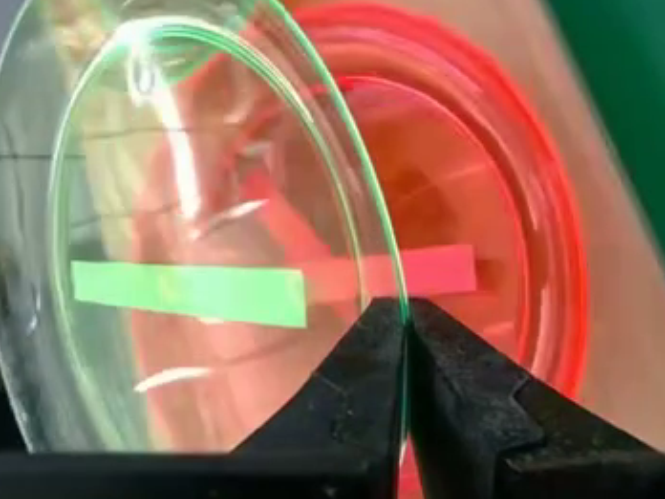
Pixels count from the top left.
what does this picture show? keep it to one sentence a black gripper is holding the edge of a clear, green-tinted round dish in front of a see-through red one.
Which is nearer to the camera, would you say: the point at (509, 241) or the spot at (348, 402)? spot at (348, 402)
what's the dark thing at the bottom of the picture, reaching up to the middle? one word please gripper
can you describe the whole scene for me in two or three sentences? a dark gripper reaches in from the bottom and pinches the rim of a clear round dish with a greenish edge and a bright green strip on it. behind it is a transparent red round dish with pinkish-red strips showing. the surface around them looks tan, with a dark green area in the top right corner.
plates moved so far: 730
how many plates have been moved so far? 730 plates have been moved so far.
